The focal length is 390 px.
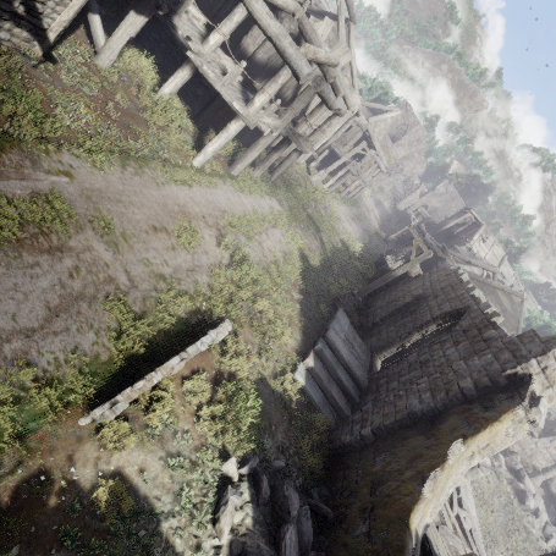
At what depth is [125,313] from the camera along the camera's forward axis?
7652mm

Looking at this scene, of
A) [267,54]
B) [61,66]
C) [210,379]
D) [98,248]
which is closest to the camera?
[98,248]

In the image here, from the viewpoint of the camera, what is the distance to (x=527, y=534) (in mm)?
18003

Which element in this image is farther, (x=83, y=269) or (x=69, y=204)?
(x=69, y=204)

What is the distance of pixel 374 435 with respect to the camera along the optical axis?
32.7ft

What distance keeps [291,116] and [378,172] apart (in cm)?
3205

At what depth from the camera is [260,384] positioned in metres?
9.99

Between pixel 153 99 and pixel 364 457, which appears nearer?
pixel 364 457

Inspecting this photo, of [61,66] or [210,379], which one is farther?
[61,66]

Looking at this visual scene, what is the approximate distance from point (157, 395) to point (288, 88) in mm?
15445

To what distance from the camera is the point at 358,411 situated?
11.3m

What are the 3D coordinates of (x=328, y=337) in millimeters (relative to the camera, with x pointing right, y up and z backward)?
(1731, -2021, -13001)

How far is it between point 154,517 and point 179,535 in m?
0.53

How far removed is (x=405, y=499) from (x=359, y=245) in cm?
2326

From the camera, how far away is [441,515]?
429 inches

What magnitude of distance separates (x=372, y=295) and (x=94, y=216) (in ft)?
58.7

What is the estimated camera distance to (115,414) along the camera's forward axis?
6183mm

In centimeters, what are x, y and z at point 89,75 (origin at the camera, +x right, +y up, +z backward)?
(-520, 566, -1154)

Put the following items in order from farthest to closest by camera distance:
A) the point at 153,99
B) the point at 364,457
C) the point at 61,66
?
the point at 153,99
the point at 61,66
the point at 364,457

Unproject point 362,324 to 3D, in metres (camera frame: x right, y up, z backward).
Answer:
(4.16, -2.27, -18.69)

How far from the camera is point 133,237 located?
29.5 ft

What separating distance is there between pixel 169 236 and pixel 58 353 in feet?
14.4

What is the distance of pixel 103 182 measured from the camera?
30.0ft
